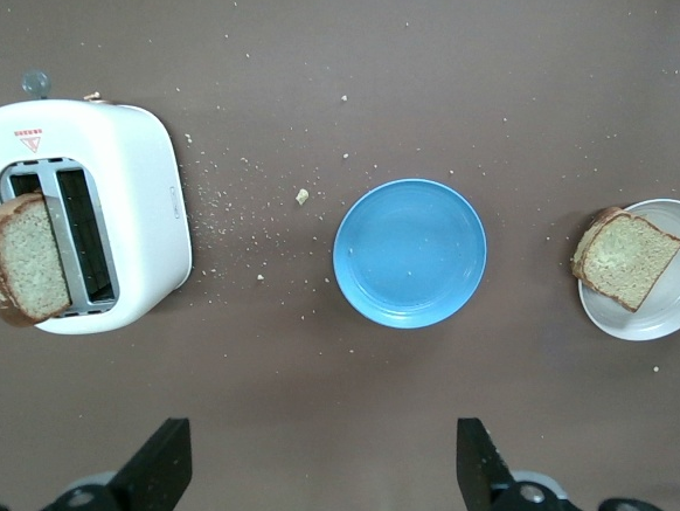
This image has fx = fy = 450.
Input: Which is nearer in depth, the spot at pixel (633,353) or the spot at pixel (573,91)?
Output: the spot at pixel (573,91)
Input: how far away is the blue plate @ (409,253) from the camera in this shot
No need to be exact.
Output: 59 centimetres
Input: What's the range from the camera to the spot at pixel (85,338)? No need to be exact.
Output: 62 centimetres
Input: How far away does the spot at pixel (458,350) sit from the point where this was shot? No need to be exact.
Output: 64 centimetres
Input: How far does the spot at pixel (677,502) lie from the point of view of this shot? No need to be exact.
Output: 70 centimetres
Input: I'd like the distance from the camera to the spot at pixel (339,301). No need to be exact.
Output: 62 centimetres
